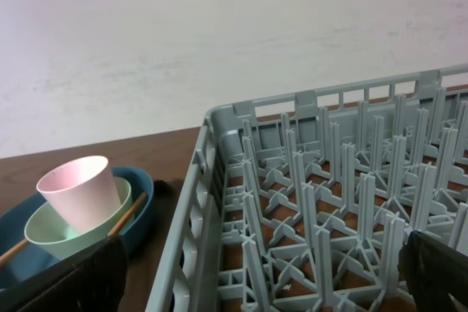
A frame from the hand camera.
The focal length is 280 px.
left/right shift for the pink cup (centimetres; use signs: + is right): -20.0
gripper lateral delta to the green bowl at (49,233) (centimetres; count right as positive): -25.8
wrist image vertical delta from the gripper axis to the wooden chopstick at (1,260) (centimetres; count up as positive): -14.5
fingertip plane to the wooden chopstick at (1,260) (centimetres): 14.0
the wooden chopstick at (1,260) offset from gripper (L/R) (centimetres; use signs: + is right): -26.4
forward reach from the fingertips to the pink cup (centimetres): 18.8
